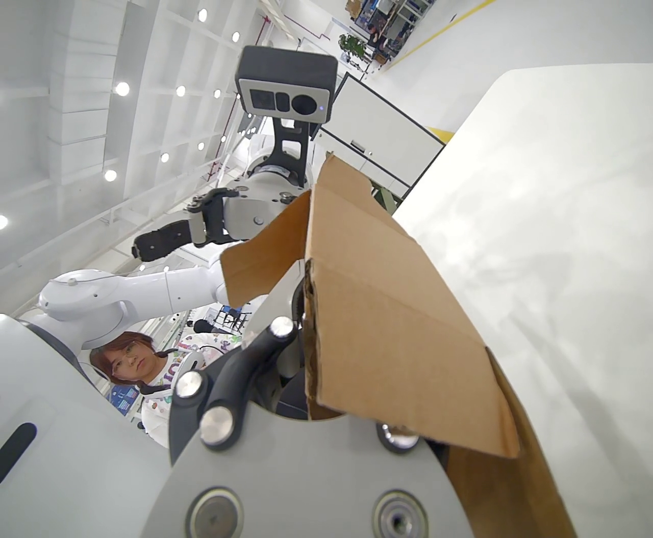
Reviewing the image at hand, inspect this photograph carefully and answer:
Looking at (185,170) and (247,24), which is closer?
(247,24)

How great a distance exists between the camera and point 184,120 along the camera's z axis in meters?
5.089

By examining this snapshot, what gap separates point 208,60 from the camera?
15.432 ft

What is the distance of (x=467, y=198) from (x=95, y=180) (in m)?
5.702

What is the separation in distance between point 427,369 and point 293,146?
0.235m

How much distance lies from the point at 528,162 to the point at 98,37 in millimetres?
5242

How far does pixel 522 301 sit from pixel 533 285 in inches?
0.72

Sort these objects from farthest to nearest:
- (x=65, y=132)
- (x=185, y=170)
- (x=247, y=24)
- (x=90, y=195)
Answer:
(x=185, y=170), (x=247, y=24), (x=90, y=195), (x=65, y=132)

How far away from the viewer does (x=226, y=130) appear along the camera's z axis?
6401 mm

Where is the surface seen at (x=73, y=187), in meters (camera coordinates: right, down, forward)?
(-4.112, -1.147, 3.715)

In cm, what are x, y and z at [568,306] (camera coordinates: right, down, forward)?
(20.3, 4.1, 18.5)

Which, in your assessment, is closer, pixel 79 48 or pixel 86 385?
pixel 86 385

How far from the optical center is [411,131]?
1305 millimetres

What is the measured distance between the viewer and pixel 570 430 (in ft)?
0.485

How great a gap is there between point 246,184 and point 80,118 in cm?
522.7

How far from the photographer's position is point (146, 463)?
1.096 feet

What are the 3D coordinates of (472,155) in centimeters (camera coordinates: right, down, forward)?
(24.2, -16.5, 37.8)

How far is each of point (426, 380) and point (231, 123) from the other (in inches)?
298.80

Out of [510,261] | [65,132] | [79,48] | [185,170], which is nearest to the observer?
[510,261]

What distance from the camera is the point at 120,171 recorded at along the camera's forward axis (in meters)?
4.359

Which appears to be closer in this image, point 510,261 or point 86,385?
point 510,261

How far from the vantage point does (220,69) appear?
16.922 ft

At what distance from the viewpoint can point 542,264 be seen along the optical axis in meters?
0.218
